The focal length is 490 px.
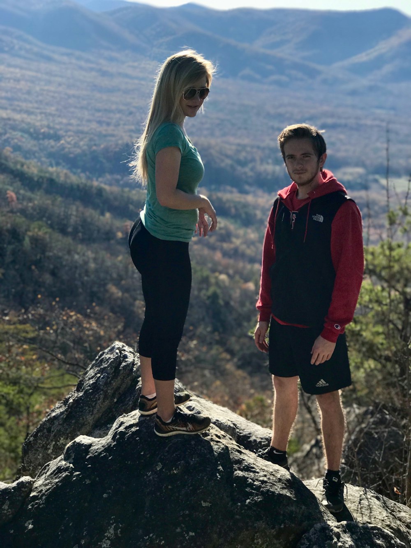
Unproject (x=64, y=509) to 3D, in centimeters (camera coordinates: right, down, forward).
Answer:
(-76, 126, 263)

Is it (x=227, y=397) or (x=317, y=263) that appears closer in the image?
(x=317, y=263)

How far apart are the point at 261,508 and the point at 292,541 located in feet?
0.75

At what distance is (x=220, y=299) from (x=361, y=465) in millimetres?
26803

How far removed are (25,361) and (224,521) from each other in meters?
10.7

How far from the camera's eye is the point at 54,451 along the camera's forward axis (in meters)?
3.60

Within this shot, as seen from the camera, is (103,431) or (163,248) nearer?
(163,248)

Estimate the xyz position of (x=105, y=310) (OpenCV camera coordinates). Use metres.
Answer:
(-4.44, 1.63, 21.94)

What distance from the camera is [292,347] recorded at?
3033 millimetres

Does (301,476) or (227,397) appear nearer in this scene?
(301,476)

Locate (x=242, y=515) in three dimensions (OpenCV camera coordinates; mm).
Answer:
(195, 1262, 2574)

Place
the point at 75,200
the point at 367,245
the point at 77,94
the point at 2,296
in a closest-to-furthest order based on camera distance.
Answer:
the point at 367,245, the point at 2,296, the point at 75,200, the point at 77,94

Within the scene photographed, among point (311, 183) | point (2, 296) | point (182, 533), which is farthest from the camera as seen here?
point (2, 296)

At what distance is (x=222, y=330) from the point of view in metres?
31.9

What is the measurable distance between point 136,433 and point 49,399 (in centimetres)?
857

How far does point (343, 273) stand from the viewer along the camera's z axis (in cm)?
280

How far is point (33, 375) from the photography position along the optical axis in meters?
11.0

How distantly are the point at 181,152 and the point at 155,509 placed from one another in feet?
6.30

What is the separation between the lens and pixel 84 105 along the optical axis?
65.0 meters

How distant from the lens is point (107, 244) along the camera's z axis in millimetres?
29156

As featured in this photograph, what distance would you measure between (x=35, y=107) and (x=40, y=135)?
14838 mm

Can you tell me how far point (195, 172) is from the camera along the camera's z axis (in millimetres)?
2822

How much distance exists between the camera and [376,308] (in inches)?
362
